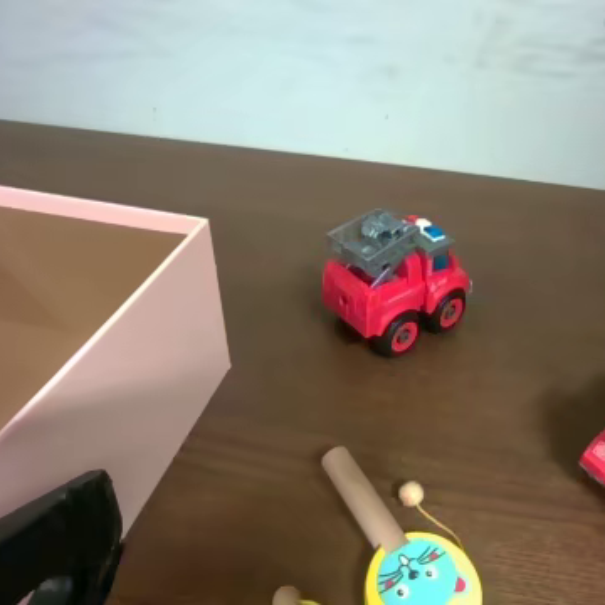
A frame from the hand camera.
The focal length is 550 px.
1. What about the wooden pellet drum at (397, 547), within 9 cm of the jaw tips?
Nope.
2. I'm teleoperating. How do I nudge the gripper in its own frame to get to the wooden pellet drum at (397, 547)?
Right: 0.6 cm, down: 13.0 cm, forward: 10.4 cm.
